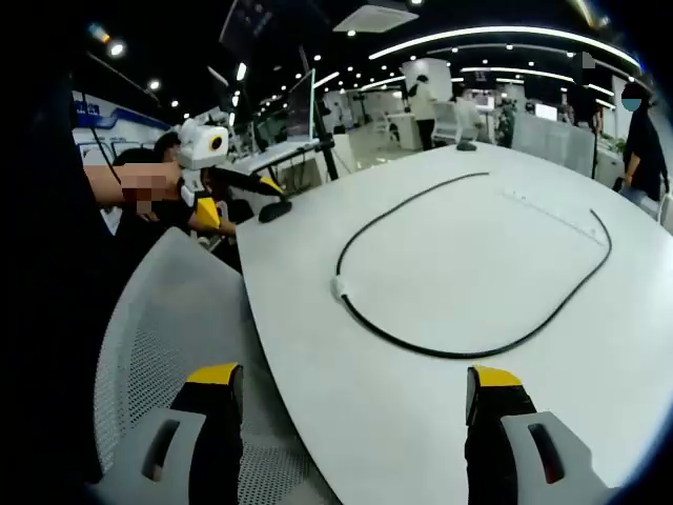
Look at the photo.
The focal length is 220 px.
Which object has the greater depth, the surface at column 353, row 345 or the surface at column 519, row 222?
The surface at column 519, row 222.
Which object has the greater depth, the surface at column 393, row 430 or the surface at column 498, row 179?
The surface at column 498, row 179.
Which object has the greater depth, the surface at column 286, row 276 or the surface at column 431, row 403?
The surface at column 286, row 276.
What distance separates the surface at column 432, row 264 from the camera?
Approx. 11.9 inches.
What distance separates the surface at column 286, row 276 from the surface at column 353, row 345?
Approx. 7.0 inches.
